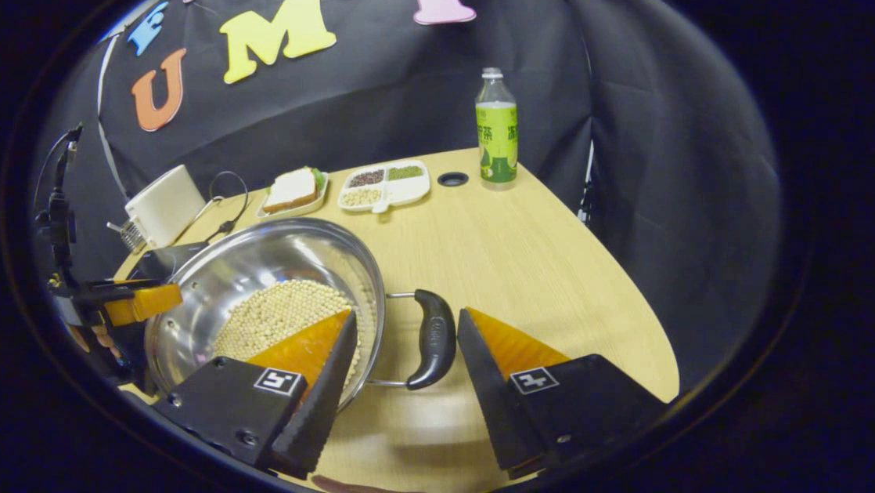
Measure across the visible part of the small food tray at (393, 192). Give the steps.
Real size: about 16.6 cm
Edge pixels: (339, 195), (429, 180)
Apparent size = sqrt((429 - 339)^2 + (195 - 180)^2) = 91 px
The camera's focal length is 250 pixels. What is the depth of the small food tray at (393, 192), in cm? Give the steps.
Depth = focal length * real size / apparent size = 250 * 16.6 / 91 = 45.6 cm
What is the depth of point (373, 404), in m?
0.145
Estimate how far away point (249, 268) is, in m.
0.266
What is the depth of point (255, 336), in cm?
20.7
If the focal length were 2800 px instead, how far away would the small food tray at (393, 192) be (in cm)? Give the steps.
Depth = focal length * real size / apparent size = 2800 * 16.6 / 91 = 510.8 cm
